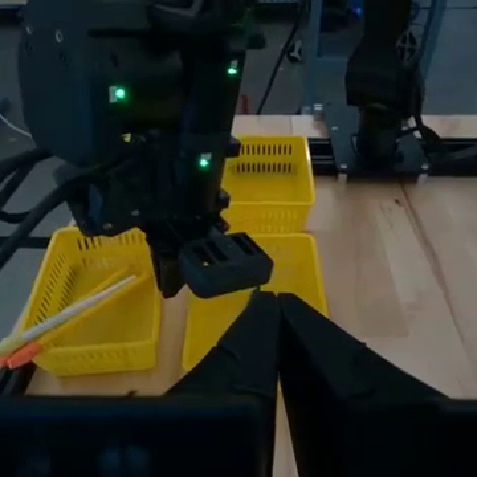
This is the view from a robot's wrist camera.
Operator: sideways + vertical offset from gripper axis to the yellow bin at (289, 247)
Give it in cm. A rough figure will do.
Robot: Right 3 centimetres, then down 9 centimetres.
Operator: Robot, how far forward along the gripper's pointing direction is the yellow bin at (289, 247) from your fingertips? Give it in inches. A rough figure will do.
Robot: Approx. 12 inches.
